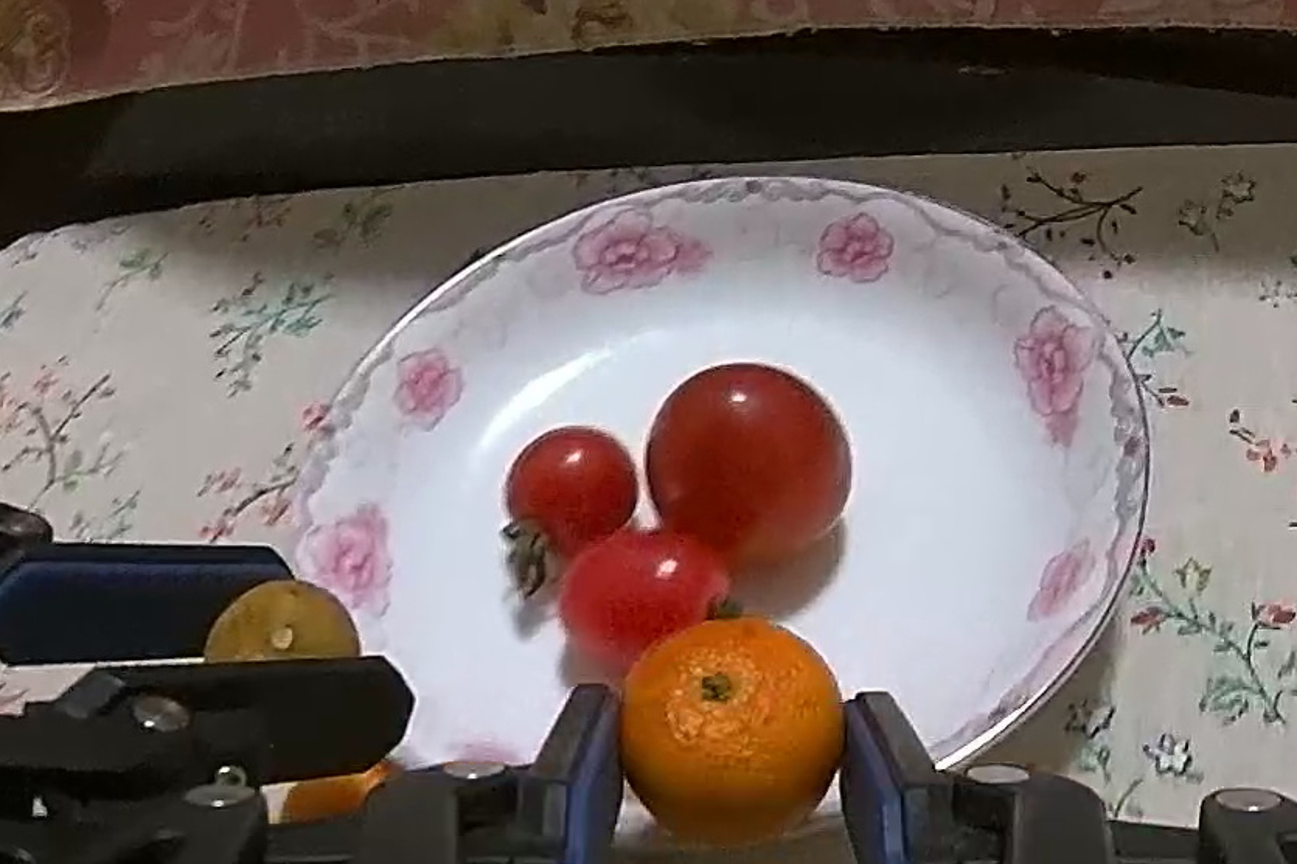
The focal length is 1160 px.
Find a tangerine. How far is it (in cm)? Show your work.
Location: (732, 731)
Endpoints: (731, 617), (731, 846)
Span in pixels = 846 − 617 = 229 px
Physical span ≈ 3.0 cm
Depth = focal length × physical span / span in pixels = 1160 × 3.0 / 229 = 15.2 cm
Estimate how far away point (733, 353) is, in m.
0.296
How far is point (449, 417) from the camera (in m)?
0.282
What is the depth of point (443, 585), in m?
0.254
